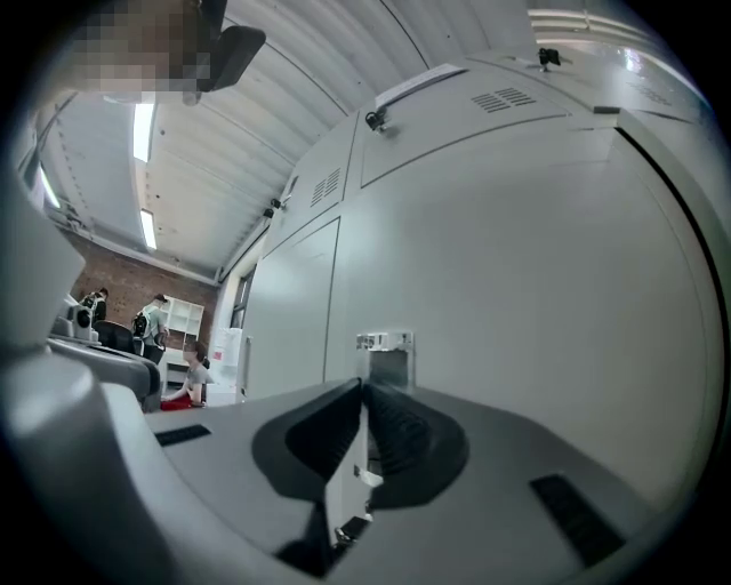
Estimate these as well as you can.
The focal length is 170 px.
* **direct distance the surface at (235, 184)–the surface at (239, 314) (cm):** 226
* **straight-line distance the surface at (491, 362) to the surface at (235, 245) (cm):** 362
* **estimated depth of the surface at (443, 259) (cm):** 11
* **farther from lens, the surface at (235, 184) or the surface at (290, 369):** surface at (235, 184)
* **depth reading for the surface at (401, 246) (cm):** 13
